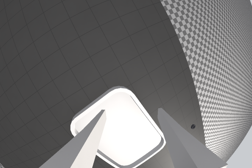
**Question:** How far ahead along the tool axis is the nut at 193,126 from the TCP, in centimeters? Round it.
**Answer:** 12 centimeters

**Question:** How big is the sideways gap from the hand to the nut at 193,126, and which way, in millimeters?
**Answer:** 175 millimeters to the right

